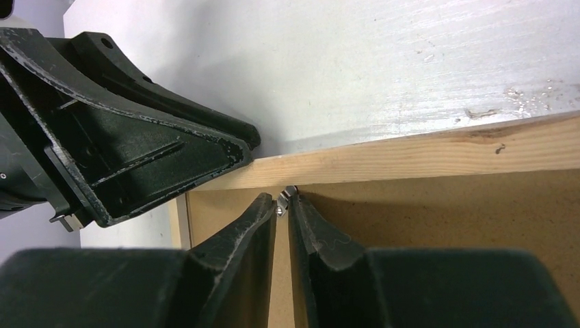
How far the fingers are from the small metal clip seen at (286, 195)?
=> 3 mm
